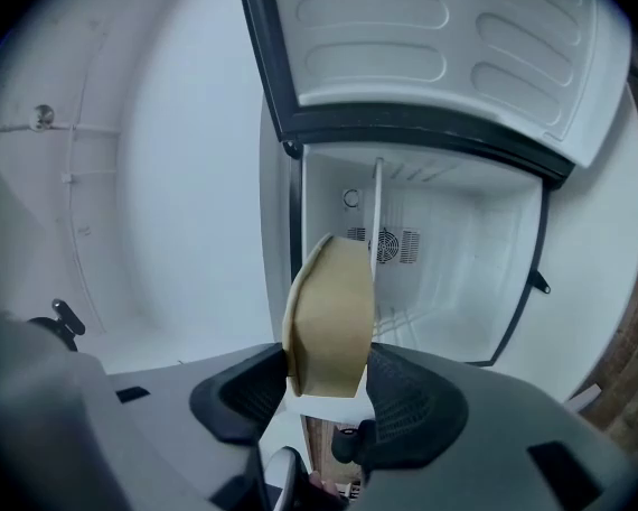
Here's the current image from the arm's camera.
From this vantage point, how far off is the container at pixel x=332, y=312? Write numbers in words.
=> Nine centimetres
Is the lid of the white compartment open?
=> Yes, the lid of the white compartment is open.
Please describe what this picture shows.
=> A gripper with dark jaws holds a tan paper cup in front of an open, empty white compartment with a dark rim and a raised lid, with a white surface and wall to the left.
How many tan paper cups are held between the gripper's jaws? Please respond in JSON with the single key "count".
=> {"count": 1}
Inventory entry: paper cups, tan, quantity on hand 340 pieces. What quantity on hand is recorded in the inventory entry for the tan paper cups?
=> 340 pieces
